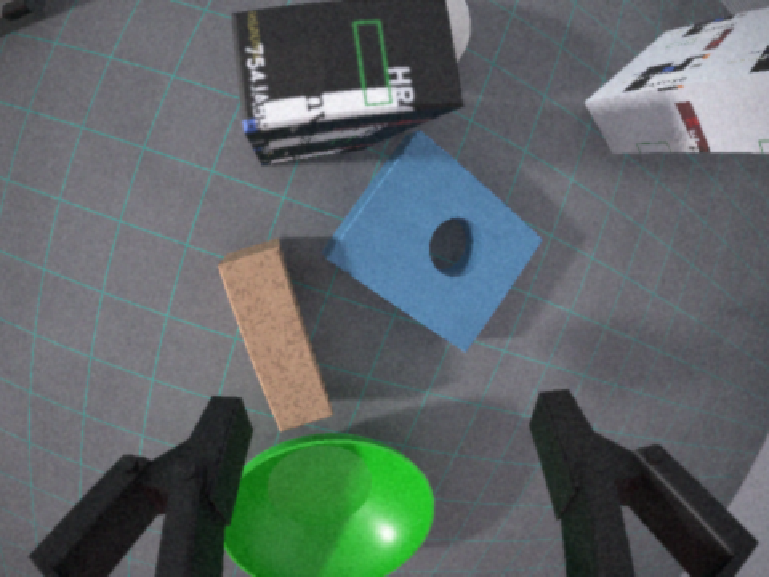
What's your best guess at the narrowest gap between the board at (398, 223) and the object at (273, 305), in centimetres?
1.4

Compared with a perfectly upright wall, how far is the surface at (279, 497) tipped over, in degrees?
89

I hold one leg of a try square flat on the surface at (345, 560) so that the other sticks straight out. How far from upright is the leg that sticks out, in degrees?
55

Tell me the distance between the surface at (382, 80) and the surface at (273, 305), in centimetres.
8.6

